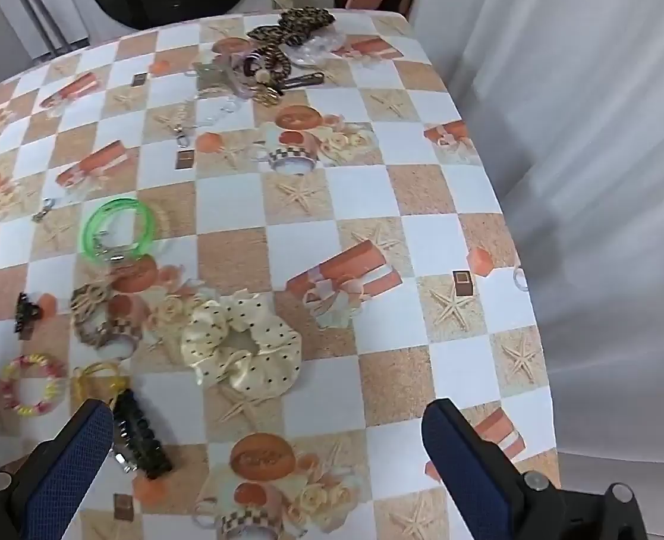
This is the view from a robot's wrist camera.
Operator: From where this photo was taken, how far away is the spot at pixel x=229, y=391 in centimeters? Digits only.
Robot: 28.2
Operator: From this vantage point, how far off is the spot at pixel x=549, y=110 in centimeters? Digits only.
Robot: 45.4
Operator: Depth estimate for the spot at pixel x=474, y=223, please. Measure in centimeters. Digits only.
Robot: 37.1
